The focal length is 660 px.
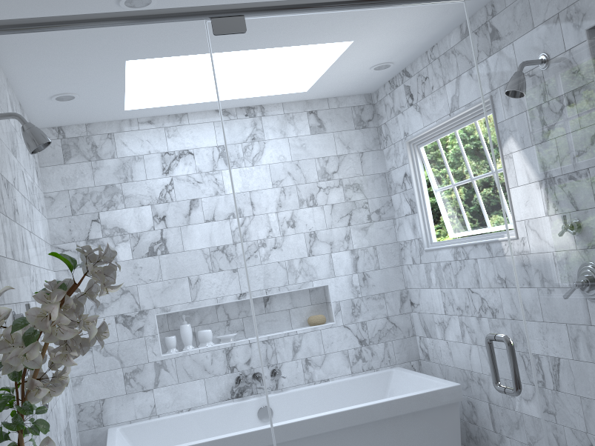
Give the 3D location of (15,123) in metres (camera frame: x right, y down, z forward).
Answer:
(-2.67, -0.94, 6.10)

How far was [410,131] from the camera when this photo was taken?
21.7ft

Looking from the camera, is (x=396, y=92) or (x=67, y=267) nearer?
(x=67, y=267)

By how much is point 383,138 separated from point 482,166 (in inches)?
49.2

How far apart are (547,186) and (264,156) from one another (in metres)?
2.74

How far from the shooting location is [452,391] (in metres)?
5.00

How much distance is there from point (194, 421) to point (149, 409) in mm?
430

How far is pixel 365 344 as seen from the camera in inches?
230

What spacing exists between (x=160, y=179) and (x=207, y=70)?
1317 millimetres

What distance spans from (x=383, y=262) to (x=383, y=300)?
1.28 feet

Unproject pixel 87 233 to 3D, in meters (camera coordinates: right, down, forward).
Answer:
(-2.06, 0.10, 6.37)

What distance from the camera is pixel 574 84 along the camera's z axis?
5.70 metres

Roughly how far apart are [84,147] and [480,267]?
410cm

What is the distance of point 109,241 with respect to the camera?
6315 millimetres

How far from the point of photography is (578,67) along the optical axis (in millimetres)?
5756

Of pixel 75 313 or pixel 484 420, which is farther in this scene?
pixel 484 420

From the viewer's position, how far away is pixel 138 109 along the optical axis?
22.3ft

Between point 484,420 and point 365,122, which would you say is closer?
point 484,420

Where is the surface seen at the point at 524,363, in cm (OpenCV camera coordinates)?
(167, 104, 492)

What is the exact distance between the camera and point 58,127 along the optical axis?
685cm

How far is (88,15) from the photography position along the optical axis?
1772mm

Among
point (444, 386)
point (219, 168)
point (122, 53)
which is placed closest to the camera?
point (444, 386)

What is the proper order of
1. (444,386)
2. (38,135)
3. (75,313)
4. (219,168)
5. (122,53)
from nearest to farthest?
(75,313) < (444,386) < (38,135) < (122,53) < (219,168)
